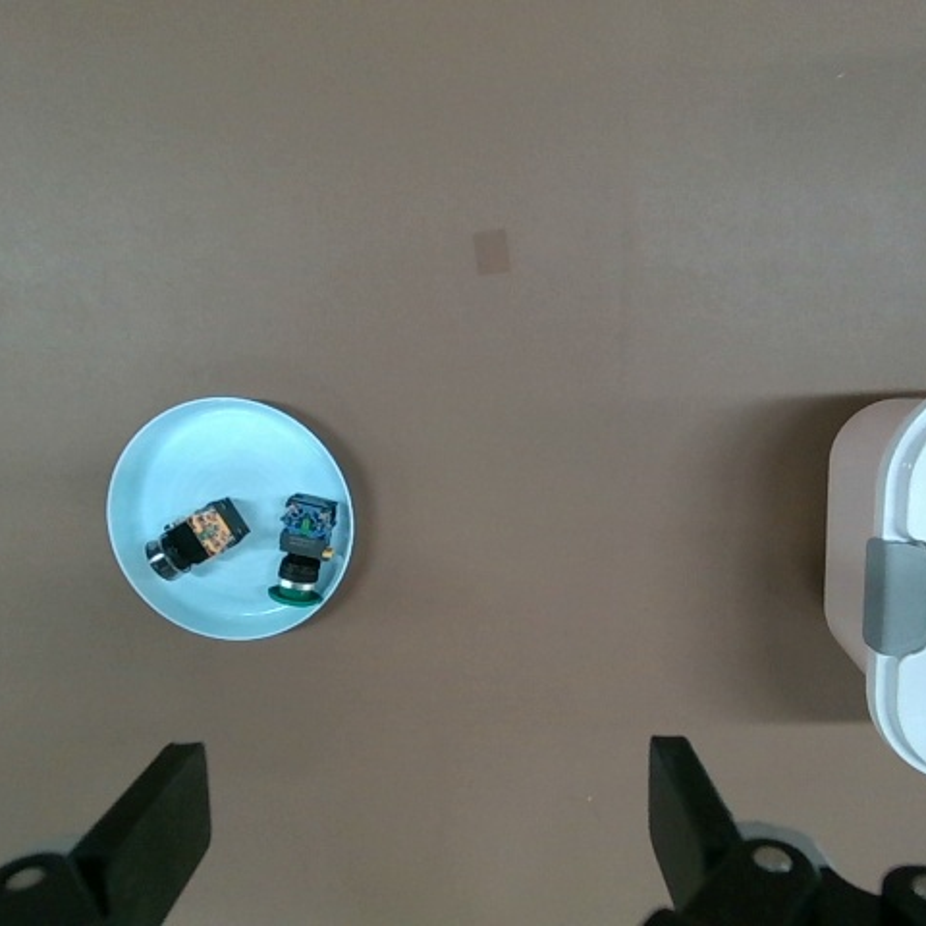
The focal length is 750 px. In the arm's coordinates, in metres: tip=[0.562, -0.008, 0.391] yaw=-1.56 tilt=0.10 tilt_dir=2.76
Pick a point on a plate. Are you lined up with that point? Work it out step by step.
Plate: pixel (226, 456)
Going straight down, the gripper lands at: (487, 458)
Offset right in the picture ≈ -0.196 m
Offset up in the picture ≈ 0.005 m
Picture right, in the arm's axes = (cos(yaw), sin(yaw)) = (cos(-1.56), sin(-1.56)) = (0.011, -1.000)
Picture up, in the arm's axes = (-sin(yaw), cos(yaw)) = (1.000, 0.011)
Move = offset right × picture right + offset up × picture up = -0.196 × (0.011, -1.000) + 0.005 × (1.000, 0.011) = (0.003, 0.196) m
Target = tip + move = (0.562, -0.008) + (0.003, 0.196) = (0.565, 0.188) m
Length of the move = √(0.003² + 0.196²) = 0.196 m
Lined up (within 0.02 m)? 0.196 ≥ 0.02, so no
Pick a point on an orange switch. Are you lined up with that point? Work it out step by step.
Orange switch: pixel (197, 543)
Going straight down, the gripper lands at: (487, 458)
Offset right in the picture ≈ -0.213 m
Offset up in the picture ≈ -0.055 m
Picture right, in the arm's axes = (cos(yaw), sin(yaw)) = (cos(-1.56), sin(-1.56)) = (0.011, -1.000)
Picture up, in the arm's axes = (-sin(yaw), cos(yaw)) = (1.000, 0.011)
Move = offset right × picture right + offset up × picture up = -0.213 × (0.011, -1.000) + (-0.055) × (1.000, 0.011) = (-0.057, 0.212) m
Target = tip + move = (0.562, -0.008) + (-0.057, 0.212) = (0.505, 0.204) m
Length of the move = √((-0.057)² + 0.212²) = 0.220 m
Lined up (within 0.02 m)? 0.220 ≥ 0.02, so no
